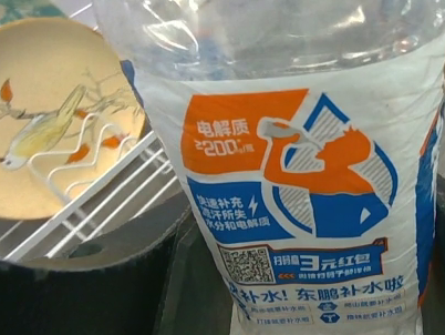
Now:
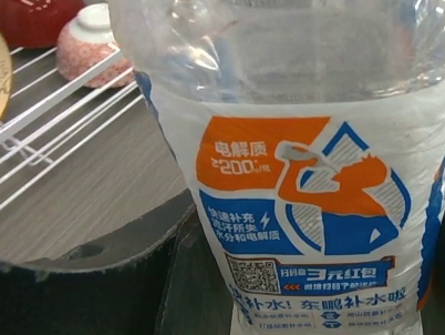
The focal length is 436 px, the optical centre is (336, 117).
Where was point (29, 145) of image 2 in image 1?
[163, 156]
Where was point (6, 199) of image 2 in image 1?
[147, 202]
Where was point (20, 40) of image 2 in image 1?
hidden
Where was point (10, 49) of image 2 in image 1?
hidden
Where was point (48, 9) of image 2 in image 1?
hidden
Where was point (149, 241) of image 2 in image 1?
on the gripper
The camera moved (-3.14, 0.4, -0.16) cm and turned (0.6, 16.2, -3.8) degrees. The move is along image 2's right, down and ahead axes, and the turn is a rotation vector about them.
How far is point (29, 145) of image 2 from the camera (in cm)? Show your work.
Same point in image 1: (163, 156)
Lens distortion: too large to triangulate
Depth: about 43.2 cm
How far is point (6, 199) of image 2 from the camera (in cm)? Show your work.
Same point in image 1: (147, 202)
Lens distortion: too large to triangulate
Depth: about 39.9 cm
